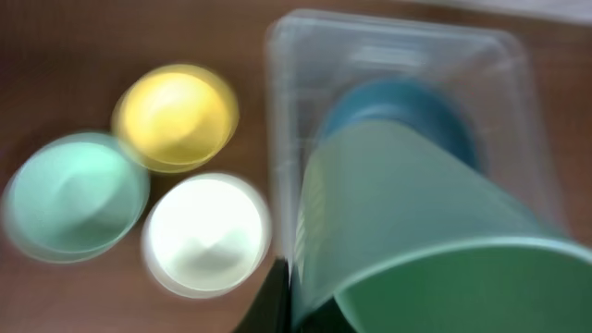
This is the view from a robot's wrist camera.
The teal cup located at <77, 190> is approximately 5.7 inches in width.
